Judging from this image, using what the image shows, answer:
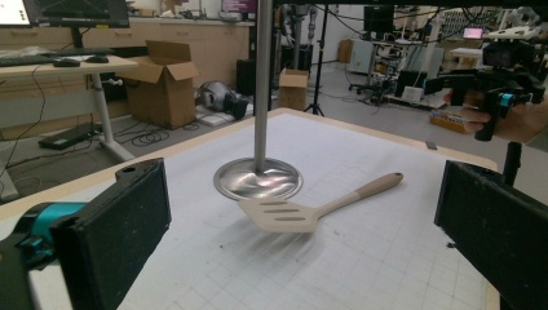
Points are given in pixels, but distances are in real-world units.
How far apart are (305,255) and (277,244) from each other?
1.42 inches

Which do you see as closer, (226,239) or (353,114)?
(226,239)

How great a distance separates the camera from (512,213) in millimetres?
65

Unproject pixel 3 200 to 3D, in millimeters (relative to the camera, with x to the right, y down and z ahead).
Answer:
(-1277, 216, 1314)

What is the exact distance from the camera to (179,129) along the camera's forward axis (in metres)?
2.173

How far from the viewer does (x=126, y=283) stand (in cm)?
6.5

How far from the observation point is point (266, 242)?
0.342 m

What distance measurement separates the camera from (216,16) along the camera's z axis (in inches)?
111.38

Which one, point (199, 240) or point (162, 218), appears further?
point (199, 240)

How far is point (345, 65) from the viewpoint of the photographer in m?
4.710

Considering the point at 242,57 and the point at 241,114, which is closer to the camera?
the point at 241,114

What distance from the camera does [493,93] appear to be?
38.9cm

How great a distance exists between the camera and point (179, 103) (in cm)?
216.6

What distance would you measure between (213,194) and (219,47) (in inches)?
107.76

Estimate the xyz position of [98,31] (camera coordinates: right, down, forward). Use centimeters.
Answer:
(-125.2, -88.2, 198.5)

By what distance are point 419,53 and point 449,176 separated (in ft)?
12.856

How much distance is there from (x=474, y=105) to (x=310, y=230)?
13.02 inches

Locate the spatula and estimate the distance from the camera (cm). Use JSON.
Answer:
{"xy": [304, 211], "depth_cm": 36.7}
